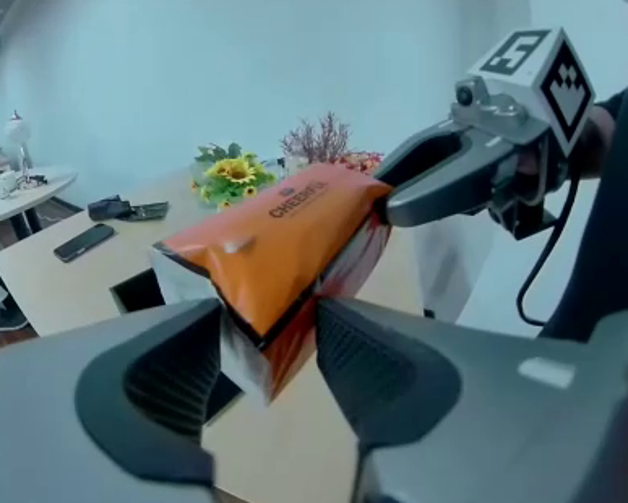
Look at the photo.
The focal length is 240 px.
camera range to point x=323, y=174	132 mm
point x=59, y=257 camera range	418 mm
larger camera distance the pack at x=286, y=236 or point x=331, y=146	point x=331, y=146
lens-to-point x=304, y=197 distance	117 mm
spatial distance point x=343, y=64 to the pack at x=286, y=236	1006 mm
